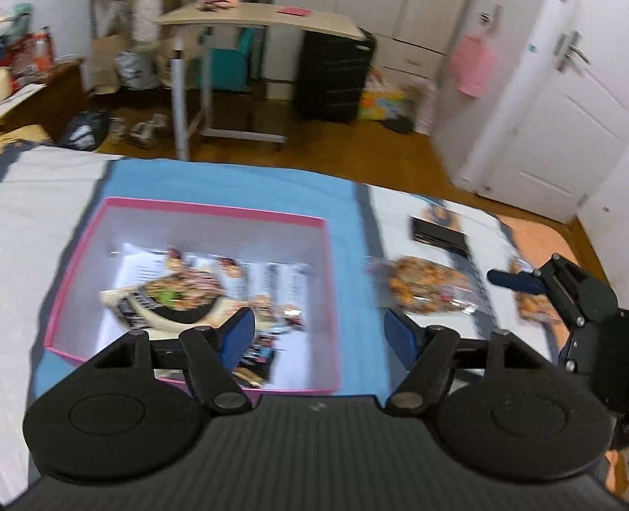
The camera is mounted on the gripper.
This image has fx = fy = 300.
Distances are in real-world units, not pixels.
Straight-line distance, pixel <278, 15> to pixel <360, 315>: 85.1 cm.
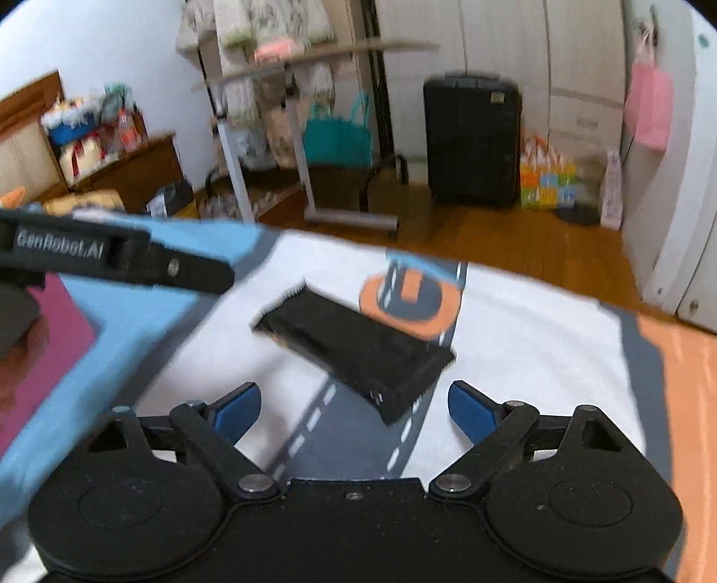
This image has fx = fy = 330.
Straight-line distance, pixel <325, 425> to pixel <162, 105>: 183.5 cm.
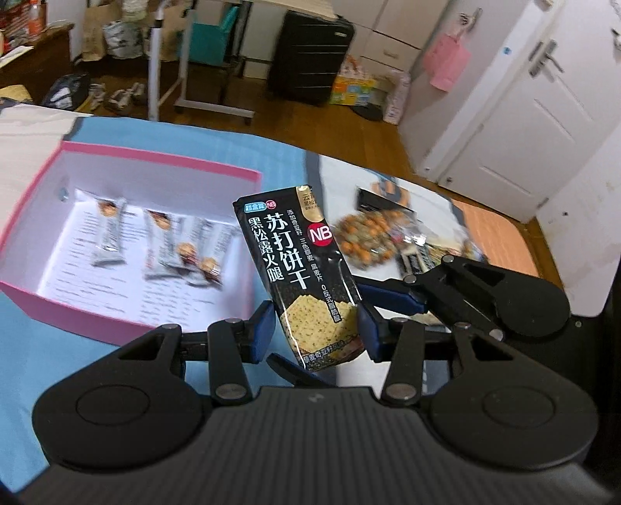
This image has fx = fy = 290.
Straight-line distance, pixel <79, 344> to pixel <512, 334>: 40.1 cm.
